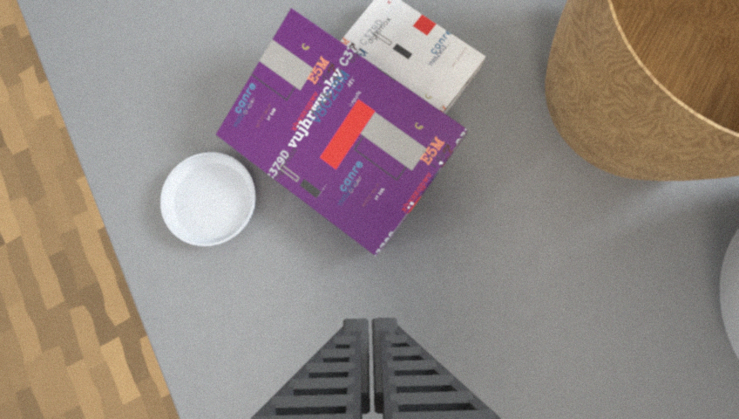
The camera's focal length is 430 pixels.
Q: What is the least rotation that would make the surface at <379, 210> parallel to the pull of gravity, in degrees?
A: 72 degrees
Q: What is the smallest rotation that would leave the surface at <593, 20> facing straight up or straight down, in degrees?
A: 89 degrees
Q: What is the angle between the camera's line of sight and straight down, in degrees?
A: 10 degrees
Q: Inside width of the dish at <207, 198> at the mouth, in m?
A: 0.06 m
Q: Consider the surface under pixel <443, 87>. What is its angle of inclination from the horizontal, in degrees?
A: 0 degrees
